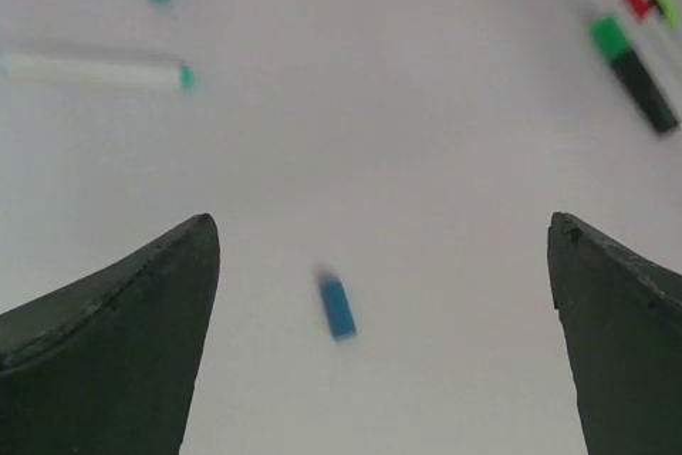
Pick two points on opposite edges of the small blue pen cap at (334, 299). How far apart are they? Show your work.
Real size ≈ 3.8 cm
Edges: (326, 269), (345, 338)
Apparent size = sqrt((345 - 326)^2 + (338 - 269)^2) = 72 px
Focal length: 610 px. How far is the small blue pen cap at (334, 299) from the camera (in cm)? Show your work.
Depth = focal length * real size / apparent size = 610 * 3.8 / 72 = 32.2 cm
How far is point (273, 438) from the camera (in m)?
0.296
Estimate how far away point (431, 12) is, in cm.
43.5
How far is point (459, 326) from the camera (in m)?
0.353
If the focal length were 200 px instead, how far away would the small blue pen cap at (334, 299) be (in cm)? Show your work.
Depth = focal length * real size / apparent size = 200 * 3.8 / 72 = 10.6 cm
